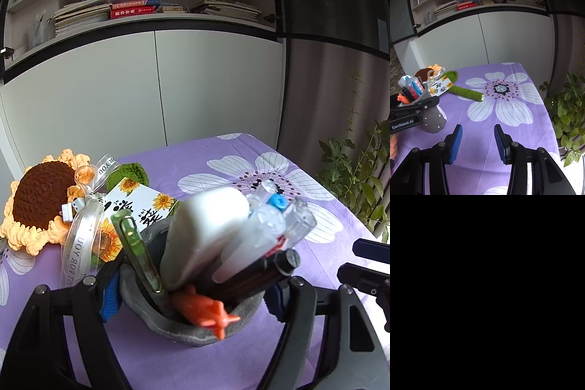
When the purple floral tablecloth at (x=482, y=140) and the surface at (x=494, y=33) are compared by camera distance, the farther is the surface at (x=494, y=33).
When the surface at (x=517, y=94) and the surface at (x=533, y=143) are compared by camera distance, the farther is the surface at (x=517, y=94).
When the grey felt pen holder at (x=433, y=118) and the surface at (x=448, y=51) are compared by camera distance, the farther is the surface at (x=448, y=51).
